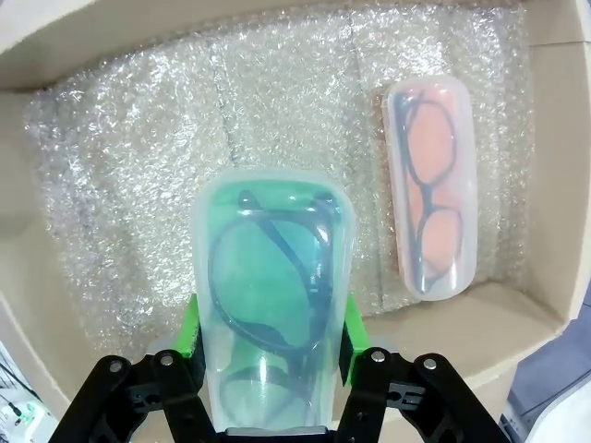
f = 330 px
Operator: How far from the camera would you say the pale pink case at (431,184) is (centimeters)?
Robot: 21.0 centimeters.
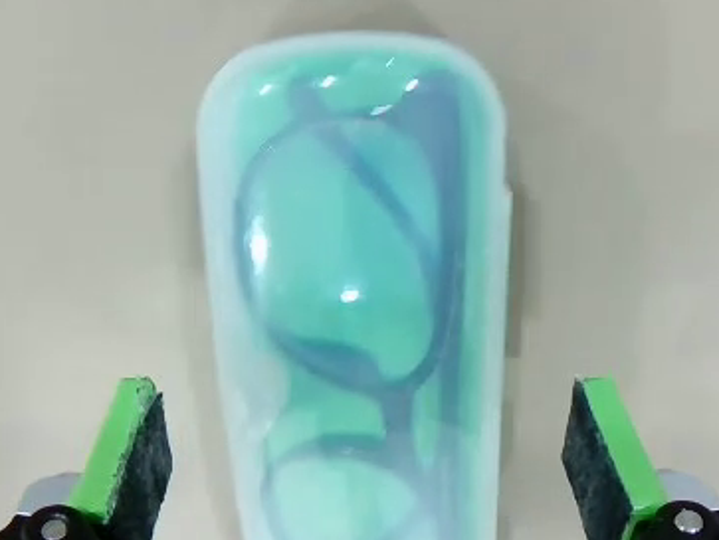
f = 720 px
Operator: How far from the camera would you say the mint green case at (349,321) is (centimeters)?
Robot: 15.1 centimeters.
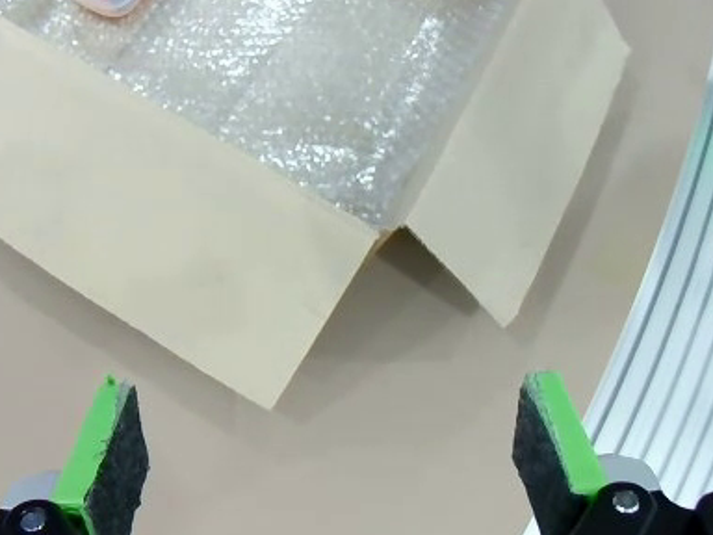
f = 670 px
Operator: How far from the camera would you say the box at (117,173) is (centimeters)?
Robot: 35.6 centimeters.
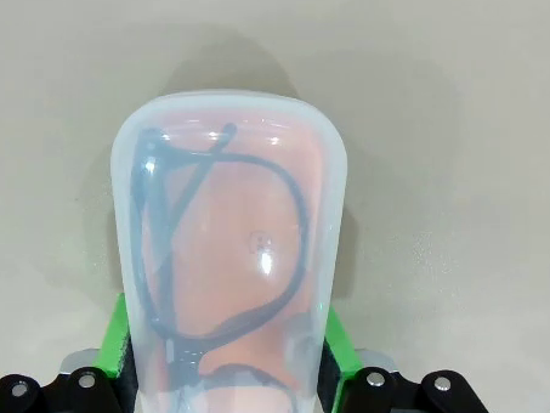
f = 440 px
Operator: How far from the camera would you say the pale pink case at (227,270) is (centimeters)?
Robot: 11.5 centimeters.
